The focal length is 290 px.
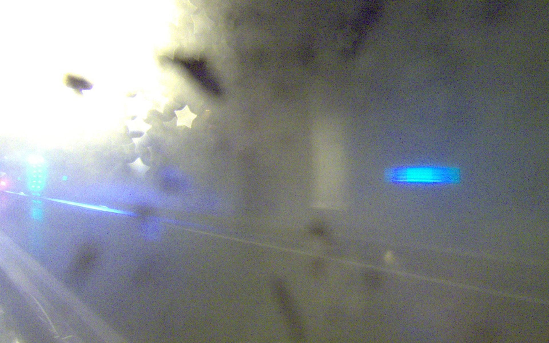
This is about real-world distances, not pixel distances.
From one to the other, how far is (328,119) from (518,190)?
12.3 ft

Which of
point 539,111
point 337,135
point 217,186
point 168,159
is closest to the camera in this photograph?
point 539,111

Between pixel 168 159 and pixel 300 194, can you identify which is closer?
pixel 300 194

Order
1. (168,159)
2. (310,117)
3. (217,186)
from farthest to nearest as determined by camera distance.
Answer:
1. (168,159)
2. (217,186)
3. (310,117)

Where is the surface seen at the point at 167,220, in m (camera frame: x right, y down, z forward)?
(-4.04, 1.89, 11.17)

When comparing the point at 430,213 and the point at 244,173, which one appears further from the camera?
the point at 244,173

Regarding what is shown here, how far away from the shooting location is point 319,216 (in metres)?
6.88

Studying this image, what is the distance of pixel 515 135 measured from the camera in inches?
185

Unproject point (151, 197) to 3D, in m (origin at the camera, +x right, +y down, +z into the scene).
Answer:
(-5.17, 1.16, 12.47)

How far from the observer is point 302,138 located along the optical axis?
7.45 meters

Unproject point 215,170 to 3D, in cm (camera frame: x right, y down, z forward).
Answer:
(-190, 1, 980)

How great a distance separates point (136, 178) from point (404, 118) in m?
12.1

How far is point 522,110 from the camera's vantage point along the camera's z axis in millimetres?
4634

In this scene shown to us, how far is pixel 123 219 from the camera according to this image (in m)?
10.6

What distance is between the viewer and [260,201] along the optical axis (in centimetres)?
883

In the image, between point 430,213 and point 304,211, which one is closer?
point 430,213

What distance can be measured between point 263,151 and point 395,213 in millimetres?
4004

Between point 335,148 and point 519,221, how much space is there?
3.55 metres

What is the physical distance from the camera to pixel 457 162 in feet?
17.0

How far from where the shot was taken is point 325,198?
6913 mm

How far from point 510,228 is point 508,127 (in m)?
1.62

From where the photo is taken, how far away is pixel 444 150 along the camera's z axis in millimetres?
5335

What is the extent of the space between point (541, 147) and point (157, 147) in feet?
39.8
